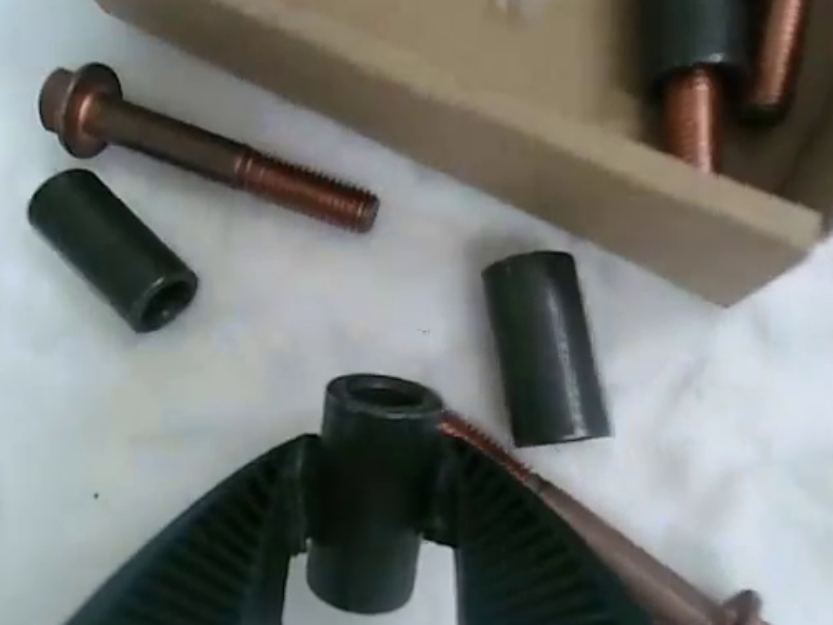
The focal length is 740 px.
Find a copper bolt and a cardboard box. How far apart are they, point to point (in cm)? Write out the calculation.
Copper bolt: at (83, 108), depth ≈ 15.5 cm
Cardboard box: at (531, 109), depth ≈ 11.2 cm
Gap in the image plane ≈ 8.6 cm
Depth gap = 15.5 - 11.2 = 4.3 cm
Straight-line distance = √(gap in the image plane² + depth gap²) = √(8.6² + 4.3²) = 9.6 cm
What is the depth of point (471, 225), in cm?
15.3
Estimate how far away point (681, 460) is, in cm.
14.1
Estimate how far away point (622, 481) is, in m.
0.142
